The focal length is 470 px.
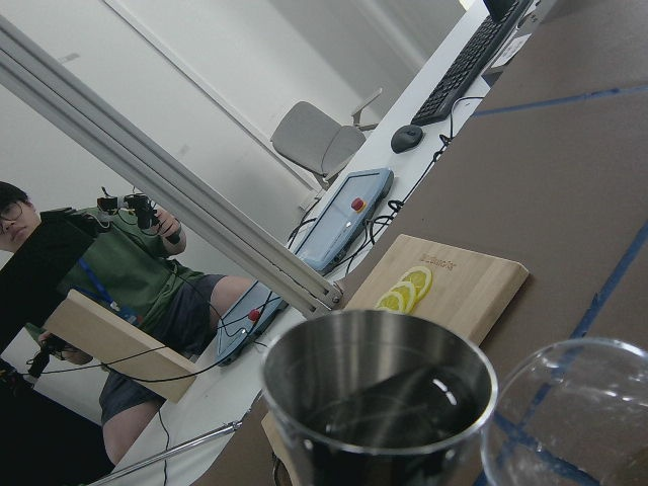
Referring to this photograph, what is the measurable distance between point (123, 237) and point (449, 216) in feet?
4.207

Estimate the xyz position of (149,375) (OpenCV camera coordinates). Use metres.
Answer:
(-0.464, 0.343, 1.247)

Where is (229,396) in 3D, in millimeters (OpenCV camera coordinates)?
(-215, 340, 1062)

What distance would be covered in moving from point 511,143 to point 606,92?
12.4 cm

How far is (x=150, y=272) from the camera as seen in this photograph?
1626mm

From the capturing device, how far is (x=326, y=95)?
9.042 feet

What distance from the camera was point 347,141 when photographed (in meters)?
2.261

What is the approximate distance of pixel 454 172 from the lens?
0.708m

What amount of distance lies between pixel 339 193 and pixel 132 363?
0.704 m

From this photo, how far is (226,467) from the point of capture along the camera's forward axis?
0.670 m

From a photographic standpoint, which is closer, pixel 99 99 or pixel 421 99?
pixel 99 99

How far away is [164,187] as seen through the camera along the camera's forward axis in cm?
60.5

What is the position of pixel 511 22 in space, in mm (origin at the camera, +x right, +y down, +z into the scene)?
(452, -539, 1135)

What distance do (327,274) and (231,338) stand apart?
1.061 feet

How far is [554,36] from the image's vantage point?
2.427ft

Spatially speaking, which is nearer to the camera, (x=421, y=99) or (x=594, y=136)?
(x=594, y=136)

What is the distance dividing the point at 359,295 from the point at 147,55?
2.226 meters

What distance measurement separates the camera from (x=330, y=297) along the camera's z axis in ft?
2.322

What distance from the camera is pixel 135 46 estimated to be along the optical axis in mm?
2359

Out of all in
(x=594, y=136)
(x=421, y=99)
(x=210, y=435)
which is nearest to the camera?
(x=594, y=136)

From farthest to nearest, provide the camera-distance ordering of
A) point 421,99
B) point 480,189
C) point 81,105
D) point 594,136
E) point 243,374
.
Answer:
1. point 421,99
2. point 243,374
3. point 480,189
4. point 81,105
5. point 594,136

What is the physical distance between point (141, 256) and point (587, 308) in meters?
1.495

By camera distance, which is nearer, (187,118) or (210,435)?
(210,435)
